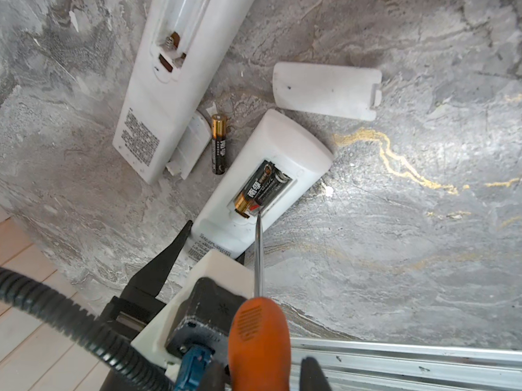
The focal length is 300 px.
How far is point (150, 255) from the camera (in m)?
0.374
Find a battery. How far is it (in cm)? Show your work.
Location: (220, 119)
Endpoints: (219, 113), (219, 174)
Span in pixels = 174 − 113 = 61 px
Real span ≈ 4.3 cm
Distance from the camera = focal length × real span / span in pixels = 300 × 4.3 / 61 = 21.1 cm
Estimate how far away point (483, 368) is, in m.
0.223
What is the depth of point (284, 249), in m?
0.253
